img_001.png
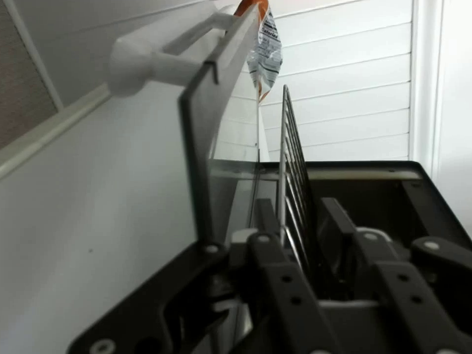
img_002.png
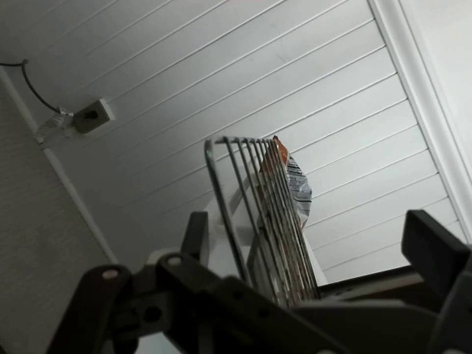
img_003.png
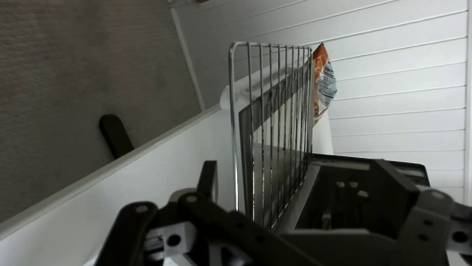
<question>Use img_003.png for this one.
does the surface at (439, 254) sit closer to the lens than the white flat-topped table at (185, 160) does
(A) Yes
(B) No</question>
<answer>A</answer>
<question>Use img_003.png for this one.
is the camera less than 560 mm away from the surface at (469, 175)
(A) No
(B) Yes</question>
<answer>A</answer>
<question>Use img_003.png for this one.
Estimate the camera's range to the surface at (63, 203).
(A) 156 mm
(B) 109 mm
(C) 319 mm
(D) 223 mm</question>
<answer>A</answer>
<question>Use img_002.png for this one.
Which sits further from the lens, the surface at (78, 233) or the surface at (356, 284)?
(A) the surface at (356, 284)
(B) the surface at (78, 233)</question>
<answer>B</answer>
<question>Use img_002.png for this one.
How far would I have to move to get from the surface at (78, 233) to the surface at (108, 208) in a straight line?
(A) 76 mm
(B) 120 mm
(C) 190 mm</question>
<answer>B</answer>
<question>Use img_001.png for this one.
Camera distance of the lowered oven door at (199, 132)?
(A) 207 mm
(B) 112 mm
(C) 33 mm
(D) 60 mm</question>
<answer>B</answer>
